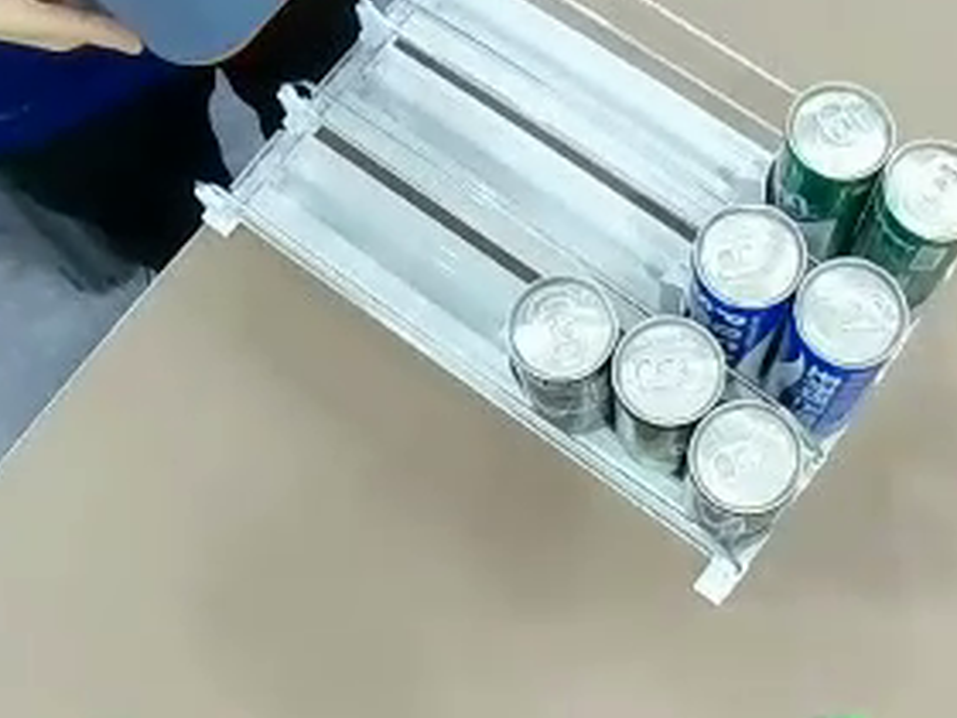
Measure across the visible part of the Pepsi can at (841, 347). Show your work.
Real size ≈ 4.8 cm
Edge pixels: (793, 311), (877, 375)
Apparent size = √((877 - 793)² + (375 - 311)²) = 106 px
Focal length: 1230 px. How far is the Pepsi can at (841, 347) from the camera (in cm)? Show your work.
Distance from the camera = focal length × real size / apparent size = 1230 × 4.8 / 106 = 55.7 cm
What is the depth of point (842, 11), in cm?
72.7
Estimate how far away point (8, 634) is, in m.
0.683
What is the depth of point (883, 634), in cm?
62.9
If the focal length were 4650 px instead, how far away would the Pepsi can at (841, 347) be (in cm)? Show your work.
Distance from the camera = focal length × real size / apparent size = 4650 × 4.8 / 106 = 210.6 cm
